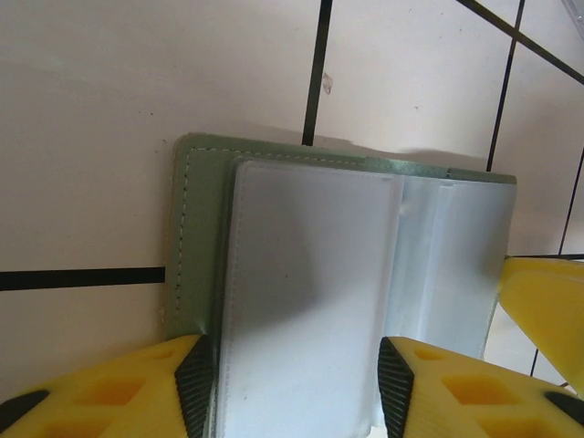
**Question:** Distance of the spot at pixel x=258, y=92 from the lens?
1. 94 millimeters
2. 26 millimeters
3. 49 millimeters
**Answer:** 1

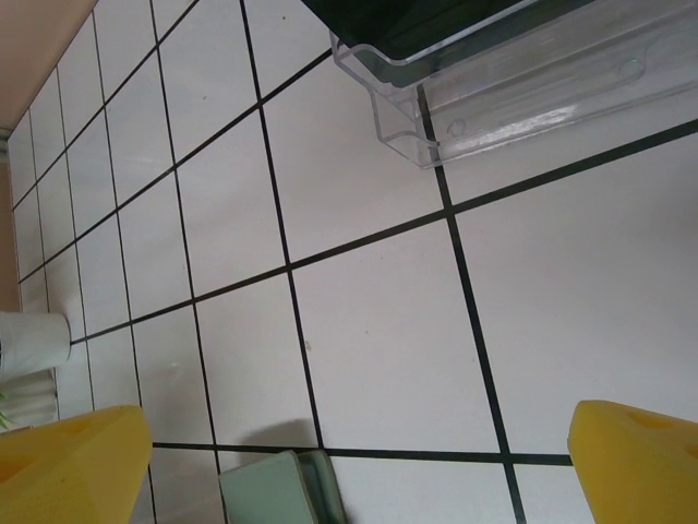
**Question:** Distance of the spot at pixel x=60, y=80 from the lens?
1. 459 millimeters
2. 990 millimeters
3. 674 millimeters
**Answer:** 1

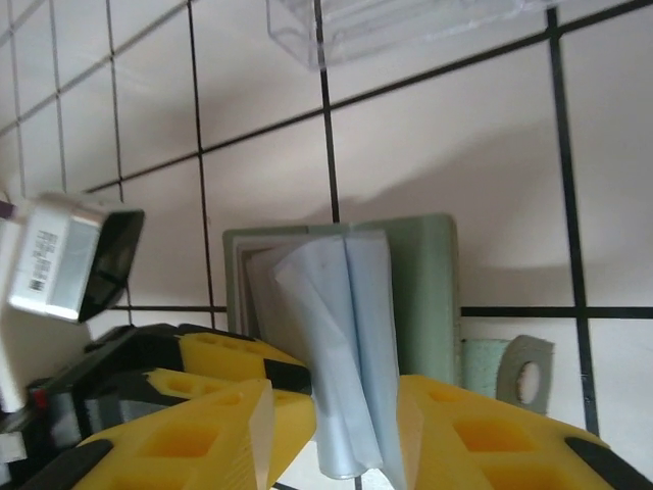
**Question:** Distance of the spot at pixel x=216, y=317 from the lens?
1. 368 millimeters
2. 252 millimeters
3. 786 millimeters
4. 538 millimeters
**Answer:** 2

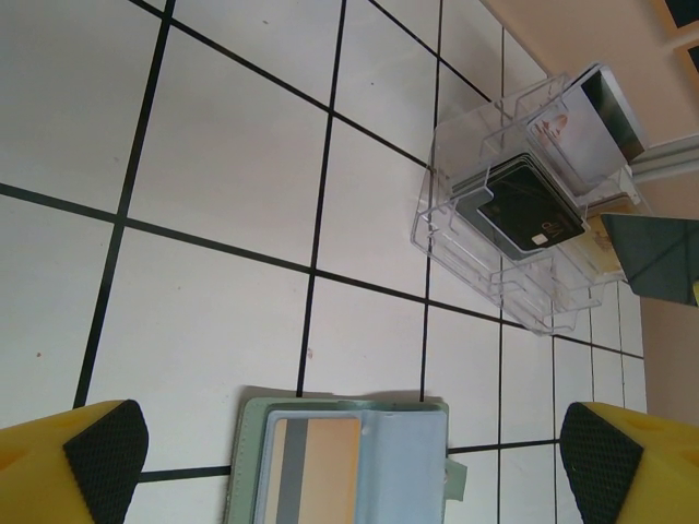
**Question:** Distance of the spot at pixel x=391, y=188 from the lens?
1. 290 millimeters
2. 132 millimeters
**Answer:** 1

